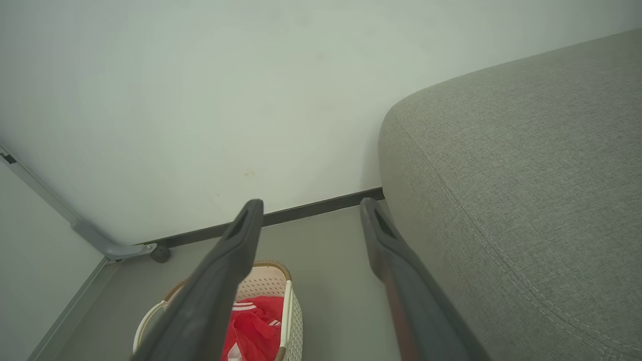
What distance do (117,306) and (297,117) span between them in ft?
2.611

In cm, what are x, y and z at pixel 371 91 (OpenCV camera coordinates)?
(11.1, -24.4, 54.6)

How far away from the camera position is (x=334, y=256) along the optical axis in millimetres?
644

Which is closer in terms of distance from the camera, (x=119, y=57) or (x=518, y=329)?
(x=518, y=329)

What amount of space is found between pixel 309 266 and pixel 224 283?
1.946 ft

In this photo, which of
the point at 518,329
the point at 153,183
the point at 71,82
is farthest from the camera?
the point at 153,183

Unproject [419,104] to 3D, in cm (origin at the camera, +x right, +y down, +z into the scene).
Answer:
(17.0, -16.7, 42.4)

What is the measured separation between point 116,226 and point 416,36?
104.1cm

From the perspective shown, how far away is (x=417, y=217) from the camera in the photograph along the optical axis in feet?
1.111

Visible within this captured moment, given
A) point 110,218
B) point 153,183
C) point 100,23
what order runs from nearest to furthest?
point 100,23
point 153,183
point 110,218

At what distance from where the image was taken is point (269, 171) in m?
0.683

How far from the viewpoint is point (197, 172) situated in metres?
0.684

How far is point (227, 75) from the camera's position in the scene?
1.732ft

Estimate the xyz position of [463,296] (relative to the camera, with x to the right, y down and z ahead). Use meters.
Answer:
(0.137, 0.094, 0.235)

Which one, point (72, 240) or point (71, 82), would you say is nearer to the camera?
point (71, 82)

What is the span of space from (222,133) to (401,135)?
43.7 cm

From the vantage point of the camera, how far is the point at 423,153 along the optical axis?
34.2 centimetres

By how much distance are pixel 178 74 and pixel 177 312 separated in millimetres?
619

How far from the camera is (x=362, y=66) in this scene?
1.691ft

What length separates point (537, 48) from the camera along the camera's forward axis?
0.480m

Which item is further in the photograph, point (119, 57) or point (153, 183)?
point (153, 183)

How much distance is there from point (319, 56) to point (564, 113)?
0.420 metres

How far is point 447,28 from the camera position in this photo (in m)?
0.468
